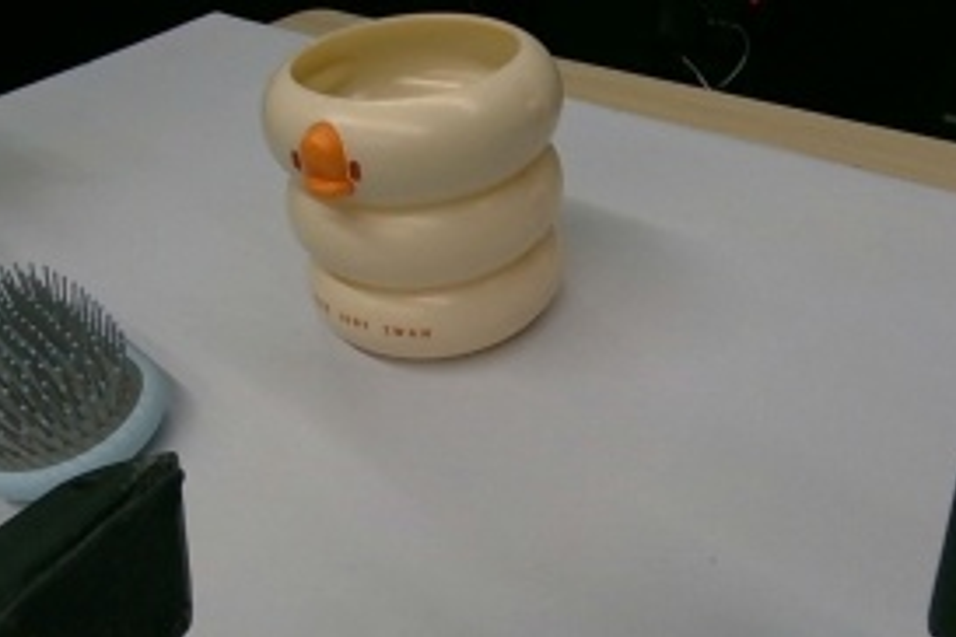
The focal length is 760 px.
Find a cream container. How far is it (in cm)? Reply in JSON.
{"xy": [414, 103], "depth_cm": 23.1}
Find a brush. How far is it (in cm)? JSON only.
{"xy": [26, 379], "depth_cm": 25.5}
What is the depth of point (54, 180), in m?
0.439
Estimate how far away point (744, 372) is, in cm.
27.6
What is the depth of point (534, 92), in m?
0.244
